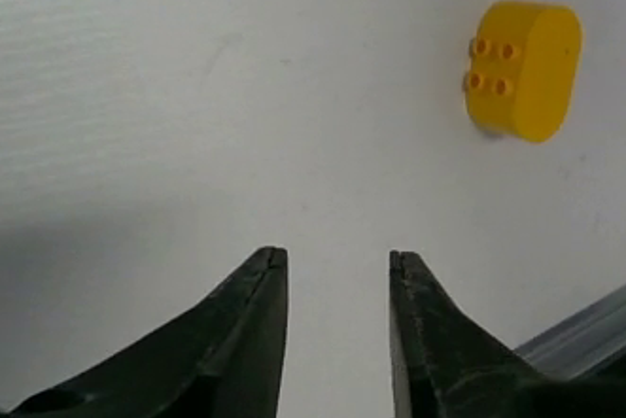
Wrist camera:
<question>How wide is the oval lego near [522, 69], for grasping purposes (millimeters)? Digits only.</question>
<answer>50</answer>
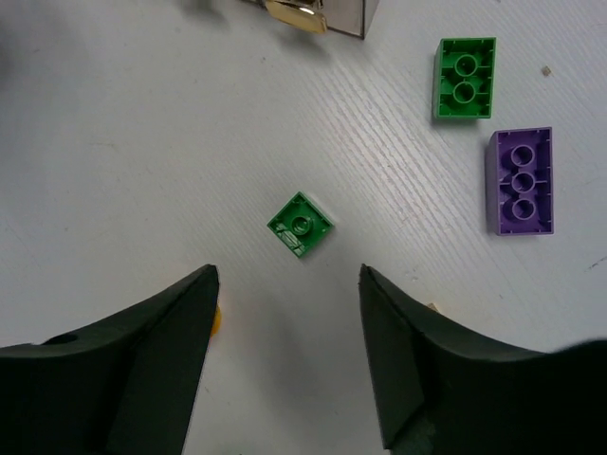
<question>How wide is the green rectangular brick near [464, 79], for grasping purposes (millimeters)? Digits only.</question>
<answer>35</answer>
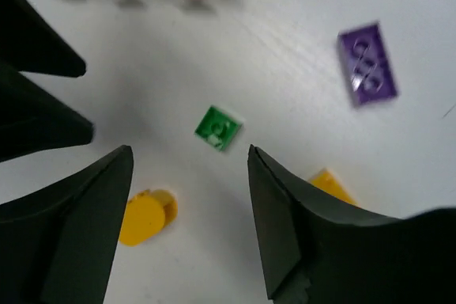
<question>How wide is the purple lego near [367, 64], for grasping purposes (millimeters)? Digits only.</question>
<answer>39</answer>
